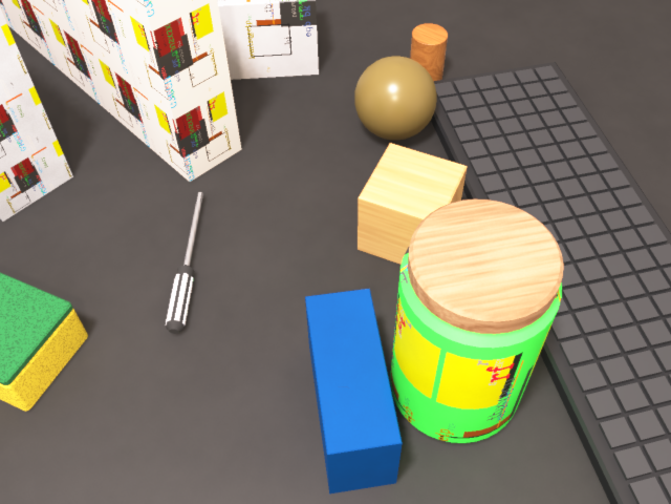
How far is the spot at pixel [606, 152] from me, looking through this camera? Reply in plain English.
The spot at pixel [606, 152] is at a depth of 22.4 inches.
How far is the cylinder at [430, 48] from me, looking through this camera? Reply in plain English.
The cylinder at [430, 48] is at a depth of 24.0 inches.
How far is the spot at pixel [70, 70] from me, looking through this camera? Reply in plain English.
The spot at pixel [70, 70] is at a depth of 25.2 inches.
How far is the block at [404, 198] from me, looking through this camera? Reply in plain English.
The block at [404, 198] is at a depth of 19.0 inches.
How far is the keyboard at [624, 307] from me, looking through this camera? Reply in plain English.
The keyboard at [624, 307] is at a depth of 18.7 inches.
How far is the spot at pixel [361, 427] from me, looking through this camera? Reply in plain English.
The spot at pixel [361, 427] is at a depth of 15.0 inches.
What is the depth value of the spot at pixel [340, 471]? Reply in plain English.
The camera depth at the spot at pixel [340, 471] is 15.5 inches.
